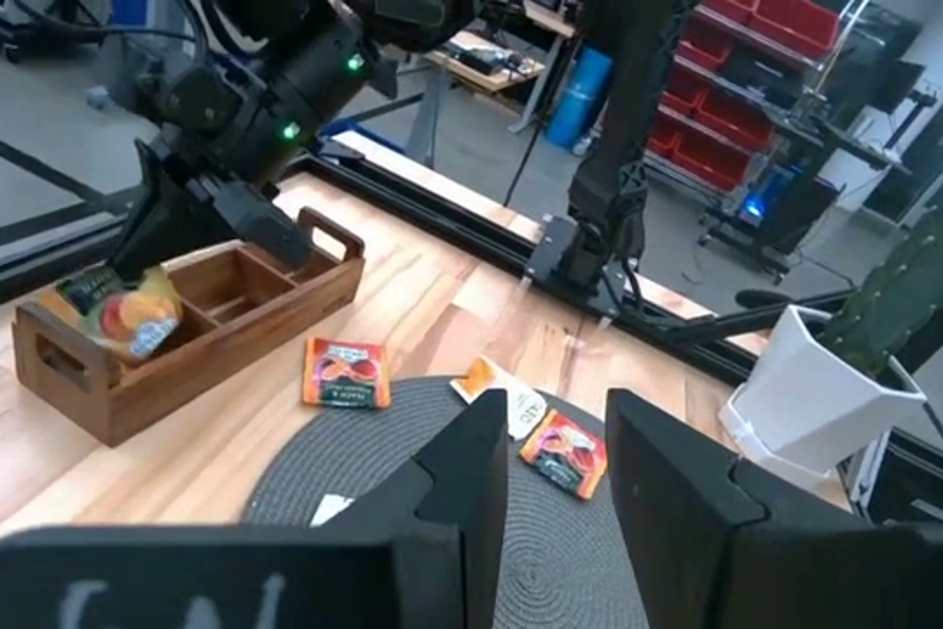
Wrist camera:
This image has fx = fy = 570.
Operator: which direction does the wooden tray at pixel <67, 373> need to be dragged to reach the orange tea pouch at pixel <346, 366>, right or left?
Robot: Right
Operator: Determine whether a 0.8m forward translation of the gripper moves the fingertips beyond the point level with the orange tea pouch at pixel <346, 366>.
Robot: Yes
